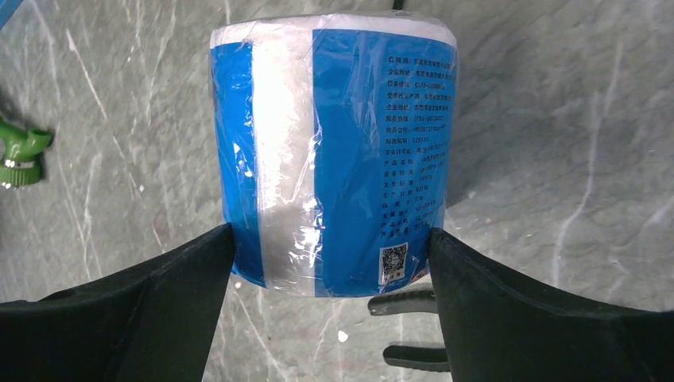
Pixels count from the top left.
From where the camera sits, does pixel (103, 123) lie nearer than pixel (528, 194)? Yes or no?

No

Which is closer to the camera if you compare pixel (87, 111) and pixel (353, 33)?

pixel (353, 33)

Compute the depth of pixel (199, 363) in camera coordinates. [centimetres]

11.4

